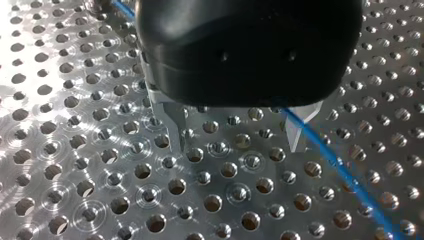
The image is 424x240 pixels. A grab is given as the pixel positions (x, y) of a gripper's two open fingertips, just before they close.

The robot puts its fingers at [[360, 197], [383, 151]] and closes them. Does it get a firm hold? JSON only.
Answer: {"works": false, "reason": "misses"}

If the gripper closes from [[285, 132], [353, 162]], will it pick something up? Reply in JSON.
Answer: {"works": true}

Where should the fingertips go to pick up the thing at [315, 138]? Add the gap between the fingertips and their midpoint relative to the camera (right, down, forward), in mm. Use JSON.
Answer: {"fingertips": [[304, 168], [325, 123]], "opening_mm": 33, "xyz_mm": [55, 9, 169]}

